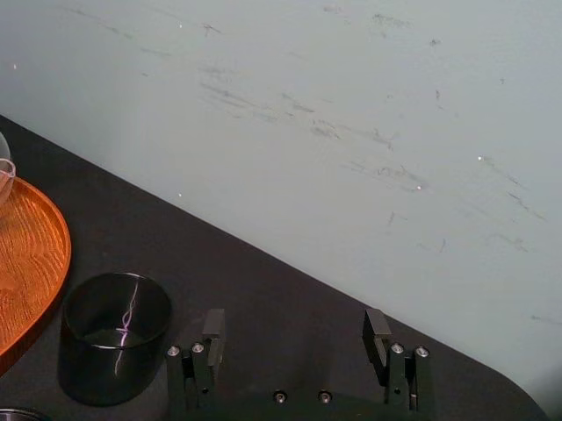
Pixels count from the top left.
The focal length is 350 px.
Find the distance between the spot at 101,38 and the camera. Give it in metres. Reply in plain English.
It's 0.42 meters away.
Distance of the spot at 375,263 relative to the spot at 54,177 in metres? Reply in plain English.
~0.40 meters
So how far away from us is the spot at 324,90 in this picture in metres? Reply in plain English.
0.35 meters, roughly.
please estimate depth for the spot at 375,263
Give it in metres. Reply in plain English.
Estimated at 0.40 meters.
How far is the spot at 537,267 from where the picture was taken in metres? Reply in plain English.
The camera is 0.34 meters from the spot at 537,267.
Checking: how far is the spot at 101,38 from the spot at 129,276 in metres? Reply in plain English.
Best guess: 0.32 meters.
